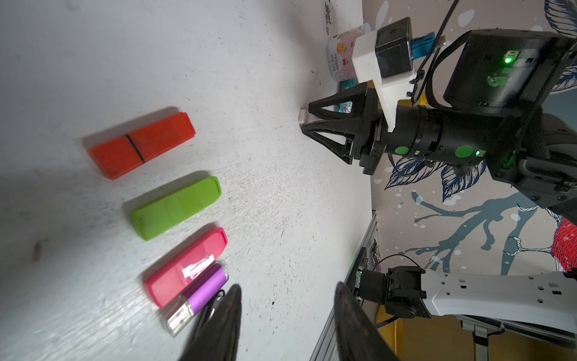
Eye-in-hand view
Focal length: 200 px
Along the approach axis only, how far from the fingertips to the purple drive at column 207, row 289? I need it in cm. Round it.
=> 4 cm
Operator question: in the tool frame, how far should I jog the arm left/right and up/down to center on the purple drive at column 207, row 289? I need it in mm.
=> 58 mm left and 48 mm down
